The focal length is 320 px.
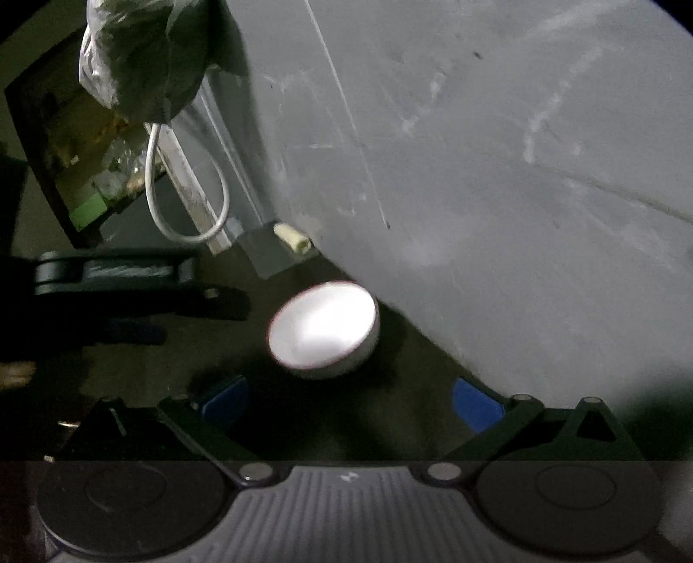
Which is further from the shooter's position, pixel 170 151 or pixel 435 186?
pixel 170 151

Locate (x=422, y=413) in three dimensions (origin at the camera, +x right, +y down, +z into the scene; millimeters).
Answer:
(43, 68, 182)

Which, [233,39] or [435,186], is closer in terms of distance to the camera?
[435,186]

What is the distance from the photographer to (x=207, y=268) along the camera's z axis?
18.77 inches

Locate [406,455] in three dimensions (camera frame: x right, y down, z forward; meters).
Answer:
(0.031, 0.087, 0.164)

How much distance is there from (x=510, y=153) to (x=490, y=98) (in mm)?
17

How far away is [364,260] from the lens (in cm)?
25.5

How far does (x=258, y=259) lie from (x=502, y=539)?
0.421m

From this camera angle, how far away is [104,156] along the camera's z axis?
133.8 centimetres

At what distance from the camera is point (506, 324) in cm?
12.8

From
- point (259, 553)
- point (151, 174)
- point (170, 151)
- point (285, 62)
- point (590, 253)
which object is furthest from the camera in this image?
point (170, 151)

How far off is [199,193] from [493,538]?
2.615ft

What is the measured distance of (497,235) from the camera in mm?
105

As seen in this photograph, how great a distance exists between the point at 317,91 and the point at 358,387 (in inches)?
7.43

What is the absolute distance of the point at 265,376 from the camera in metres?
0.250

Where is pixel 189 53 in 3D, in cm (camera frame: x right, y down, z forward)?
(-18.6, -28.5, 25.1)

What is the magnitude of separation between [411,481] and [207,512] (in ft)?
0.121

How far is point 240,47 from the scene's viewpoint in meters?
0.200

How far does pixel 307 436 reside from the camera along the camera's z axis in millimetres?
195

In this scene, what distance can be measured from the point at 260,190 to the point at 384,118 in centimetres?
44.4

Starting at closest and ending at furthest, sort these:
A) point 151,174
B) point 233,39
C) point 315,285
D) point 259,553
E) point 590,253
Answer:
point 259,553 → point 590,253 → point 233,39 → point 315,285 → point 151,174

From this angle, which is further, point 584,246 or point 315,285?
point 315,285

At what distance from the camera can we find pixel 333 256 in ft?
1.088
